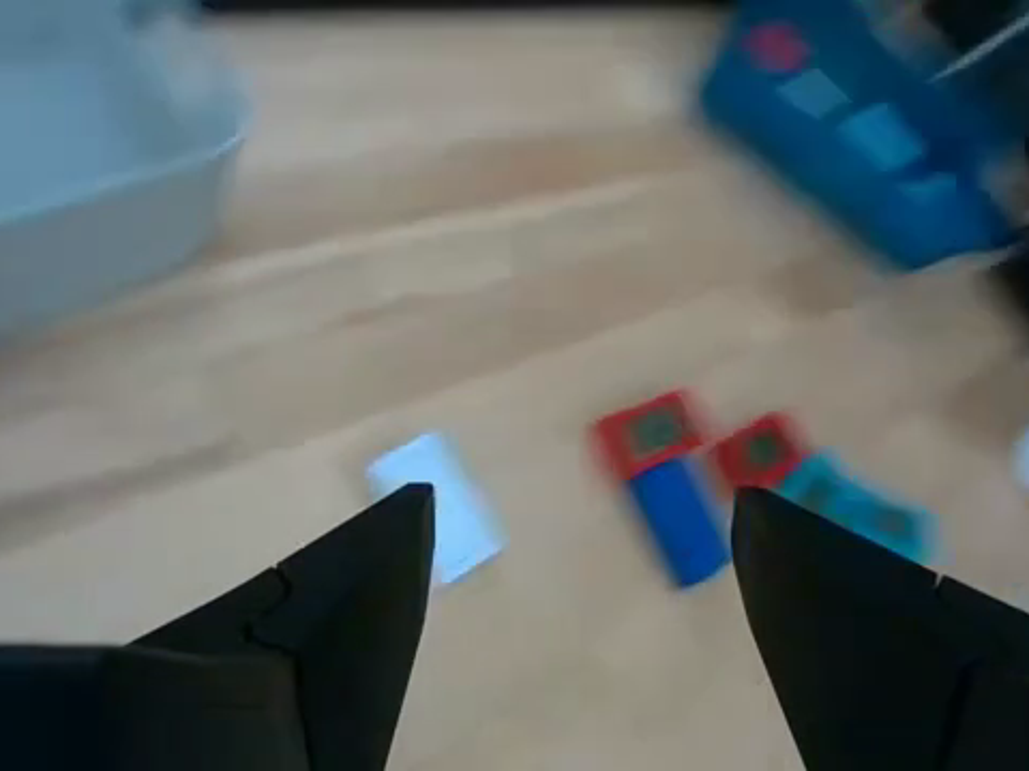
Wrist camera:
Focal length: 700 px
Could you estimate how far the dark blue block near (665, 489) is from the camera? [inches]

14

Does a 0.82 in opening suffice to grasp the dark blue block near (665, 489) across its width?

no

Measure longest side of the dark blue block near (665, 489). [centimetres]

6

